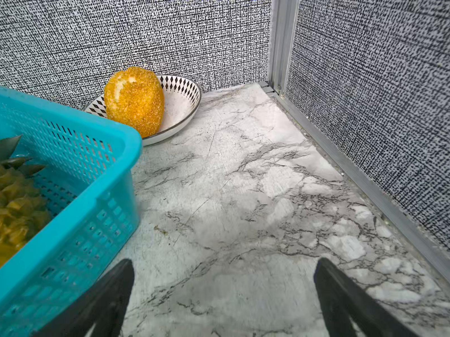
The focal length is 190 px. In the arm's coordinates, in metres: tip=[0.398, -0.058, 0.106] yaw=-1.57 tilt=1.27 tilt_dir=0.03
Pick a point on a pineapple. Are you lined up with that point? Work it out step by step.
Pineapple: pixel (5, 214)
Where the gripper would land if lowered straight down: (235, 313)
Gap right in the image: about -0.173 m
Gap up in the image: about 0.045 m
Image right, in the arm's axes = (cos(yaw), sin(yaw)) = (cos(-1.57), sin(-1.57)) = (0.001, -1.000)
Image up, in the arm's axes = (-sin(yaw), cos(yaw)) = (1.000, 0.001)
Move = gap right * image right + gap up * image up = -0.173 * (0.001, -1.000) + 0.045 * (1.000, 0.001) = (0.045, 0.173) m
Target = tip + move = (0.398, -0.058) + (0.045, 0.173) = (0.443, 0.115) m
Distance to move = sqrt(0.045^2 + 0.173^2) = 0.179 m
Lined up (within 0.02 m)? 0.179 >= 0.02, so no
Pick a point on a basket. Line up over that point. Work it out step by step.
Basket: pixel (88, 148)
Where the gripper would land if lowered straight down: (235, 313)
Gap right in the image: about -0.144 m
Gap up in the image: about 0.117 m
Image right, in the arm's axes = (cos(yaw), sin(yaw)) = (cos(-1.57), sin(-1.57)) = (0.001, -1.000)
Image up, in the arm's axes = (-sin(yaw), cos(yaw)) = (1.000, 0.001)
Move = gap right * image right + gap up * image up = -0.144 * (0.001, -1.000) + 0.117 * (1.000, 0.001) = (0.117, 0.144) m
Target = tip + move = (0.398, -0.058) + (0.117, 0.144) = (0.515, 0.086) m
Distance to move = sqrt(0.117^2 + 0.144^2) = 0.186 m
Lined up before moving (within 0.02 m)? 0.186 >= 0.02, so no
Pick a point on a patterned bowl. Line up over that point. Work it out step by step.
Patterned bowl: pixel (181, 90)
Where the gripper would land if lowered straight down: (235, 313)
Gap right in the image: about -0.093 m
Gap up in the image: about 0.333 m
Image right, in the arm's axes = (cos(yaw), sin(yaw)) = (cos(-1.57), sin(-1.57)) = (0.001, -1.000)
Image up, in the arm's axes = (-sin(yaw), cos(yaw)) = (1.000, 0.001)
Move = gap right * image right + gap up * image up = -0.093 * (0.001, -1.000) + 0.333 * (1.000, 0.001) = (0.333, 0.093) m
Target = tip + move = (0.398, -0.058) + (0.333, 0.093) = (0.731, 0.035) m
Distance to move = sqrt(0.333^2 + 0.093^2) = 0.346 m
Lined up before moving (within 0.02 m)? 0.346 >= 0.02, so no
